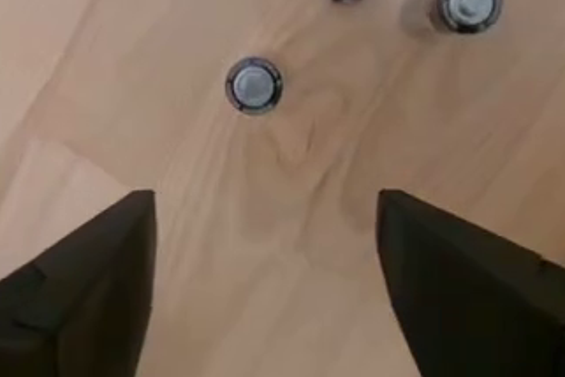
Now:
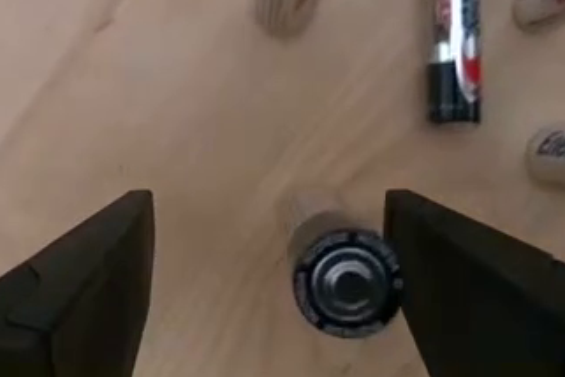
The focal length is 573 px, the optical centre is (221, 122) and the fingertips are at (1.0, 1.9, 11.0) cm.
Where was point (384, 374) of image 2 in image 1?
[324, 163]
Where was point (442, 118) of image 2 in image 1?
out of view
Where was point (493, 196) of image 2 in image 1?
[379, 46]
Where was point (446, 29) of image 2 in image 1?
out of view
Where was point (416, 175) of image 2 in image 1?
[327, 37]
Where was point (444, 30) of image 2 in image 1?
out of view
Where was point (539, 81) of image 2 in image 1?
out of view
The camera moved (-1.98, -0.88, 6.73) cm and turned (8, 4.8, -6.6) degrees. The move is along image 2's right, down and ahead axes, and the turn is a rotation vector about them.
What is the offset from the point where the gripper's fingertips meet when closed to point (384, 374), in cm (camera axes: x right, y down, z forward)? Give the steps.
In image 1: (324, 163)
Lens distortion: small
Without the rotation = (324, 163) rotated by (-8, -4.8, 6.6) degrees = (267, 253)
Disparity in y = 253 − 374 = -121 px
Pixels from centre = 253 − 122 = 131 px
Depth = (focal length × move down − pixels from centre × move ahead) / disparity = (573 × (-0.88) − 131 × 6.73) / (-121) = (-504.24 − 881.63) / (-121) = -1385.87 / (-121) = 11.5 cm
Right of the camera = (x − centre x) × depth / focal length = (384 − 221) × 11.5 / 573 = 3.3 cm
Down from the camera = (y − centre y) × depth / focal length = (374 − 122) × 11.5 / 573 = 5.1 cm
From the fingertips = (right, down, depth) − fingertips = (3.3, 5.1, 11.5) − (1.0, 1.9, 11.0) = (2.3, 3.2, 0.5) cm
Would closing now pinch that exact spot? no
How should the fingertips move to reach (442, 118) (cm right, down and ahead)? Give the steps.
In image 1: out of view, so can't triangulate
Depth by eye ≈ 10.9 cm
Right of the camera = (x − centre x) × depth / focal length = (442 − 221) × 10.9 / 573 = 4.2 cm
Down from the camera = (y − centre y) × depth / focal length = (118 − 122) × 10.9 / 573 = -0.1 cm
From the fingertips = (right, down, depth) − fingertips = (4.2, -0.1, 10.9) − (1.0, 1.9, 11.0) = (3.2, -2.0, -0.1) cm
Would closing now pinch that exact spot? no
